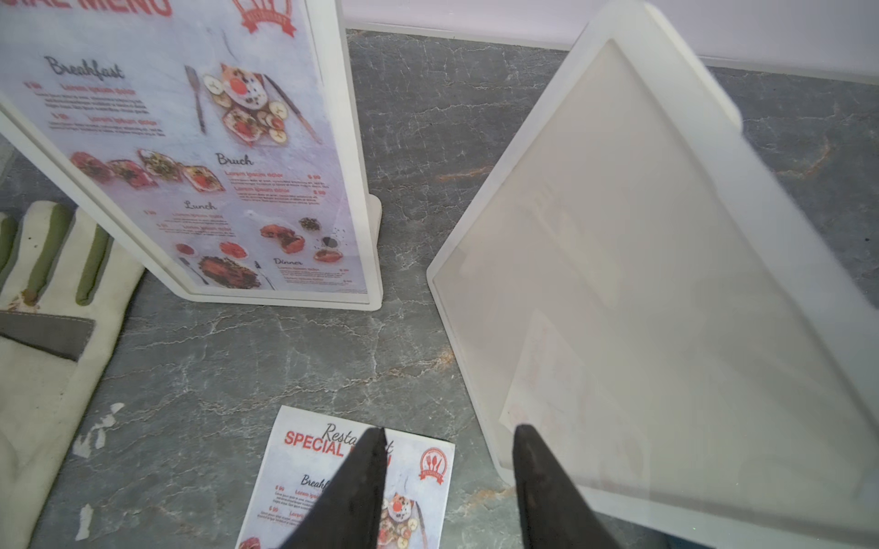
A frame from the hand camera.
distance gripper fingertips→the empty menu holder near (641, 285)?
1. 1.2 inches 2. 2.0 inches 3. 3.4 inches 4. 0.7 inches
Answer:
3.
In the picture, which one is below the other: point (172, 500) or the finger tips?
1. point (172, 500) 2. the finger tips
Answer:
1.
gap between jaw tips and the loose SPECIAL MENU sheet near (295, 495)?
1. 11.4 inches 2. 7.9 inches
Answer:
2.
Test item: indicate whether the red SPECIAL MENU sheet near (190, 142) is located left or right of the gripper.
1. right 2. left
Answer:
2.
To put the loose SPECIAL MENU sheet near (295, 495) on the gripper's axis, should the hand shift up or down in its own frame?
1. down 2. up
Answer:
1.
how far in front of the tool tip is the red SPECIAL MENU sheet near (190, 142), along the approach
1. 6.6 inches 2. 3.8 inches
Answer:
2.
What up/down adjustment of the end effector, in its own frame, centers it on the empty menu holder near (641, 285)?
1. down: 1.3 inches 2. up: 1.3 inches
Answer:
2.
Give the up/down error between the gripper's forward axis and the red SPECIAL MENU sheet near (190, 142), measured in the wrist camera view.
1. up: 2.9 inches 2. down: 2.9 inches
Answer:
1.
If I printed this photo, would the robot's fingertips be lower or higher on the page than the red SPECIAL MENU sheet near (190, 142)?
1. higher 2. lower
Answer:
2.
